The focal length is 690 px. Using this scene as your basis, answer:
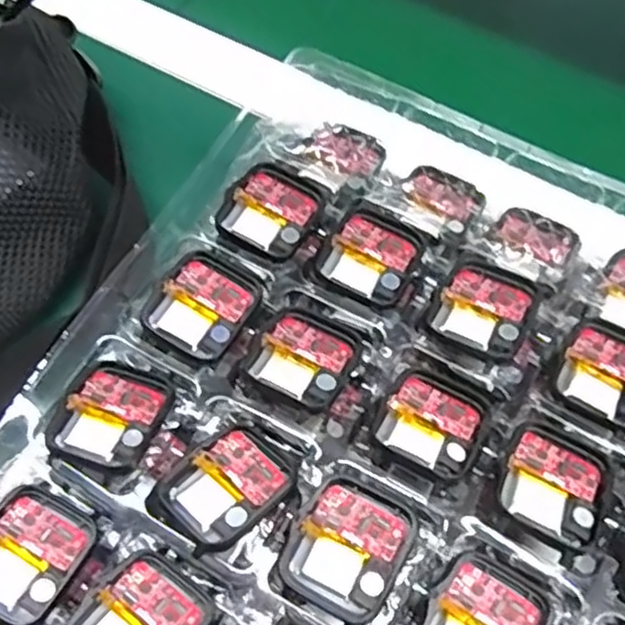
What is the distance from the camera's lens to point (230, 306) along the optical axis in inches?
11.00

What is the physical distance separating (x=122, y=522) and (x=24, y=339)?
0.12 meters

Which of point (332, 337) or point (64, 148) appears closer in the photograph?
point (332, 337)

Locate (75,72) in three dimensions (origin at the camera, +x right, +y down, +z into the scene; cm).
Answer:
(-11.9, -11.9, 35.2)

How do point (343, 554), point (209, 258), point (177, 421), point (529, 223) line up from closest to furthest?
point (343, 554) < point (177, 421) < point (209, 258) < point (529, 223)

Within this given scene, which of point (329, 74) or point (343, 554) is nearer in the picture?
point (343, 554)

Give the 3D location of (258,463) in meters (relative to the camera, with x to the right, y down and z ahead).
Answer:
(-0.020, 0.054, 0.242)

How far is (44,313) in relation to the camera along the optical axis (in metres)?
0.32

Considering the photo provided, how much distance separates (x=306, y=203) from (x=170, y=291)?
7.3 cm

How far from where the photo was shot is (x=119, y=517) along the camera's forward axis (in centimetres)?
22.9

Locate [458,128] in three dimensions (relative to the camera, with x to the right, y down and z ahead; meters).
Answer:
(0.066, -0.084, 0.338)

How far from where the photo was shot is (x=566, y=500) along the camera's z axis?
0.24 metres

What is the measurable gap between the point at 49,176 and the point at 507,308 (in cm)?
20.4

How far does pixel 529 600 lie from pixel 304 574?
0.07m

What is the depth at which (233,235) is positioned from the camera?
0.30 meters

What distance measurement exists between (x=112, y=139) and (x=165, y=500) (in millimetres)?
187

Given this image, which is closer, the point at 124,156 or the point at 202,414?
the point at 202,414

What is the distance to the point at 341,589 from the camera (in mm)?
225

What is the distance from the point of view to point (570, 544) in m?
0.23

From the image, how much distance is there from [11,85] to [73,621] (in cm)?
22.1

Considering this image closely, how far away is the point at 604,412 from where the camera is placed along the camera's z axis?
266mm

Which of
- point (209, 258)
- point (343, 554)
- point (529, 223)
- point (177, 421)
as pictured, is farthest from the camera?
point (529, 223)

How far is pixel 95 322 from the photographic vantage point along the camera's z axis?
0.26 meters
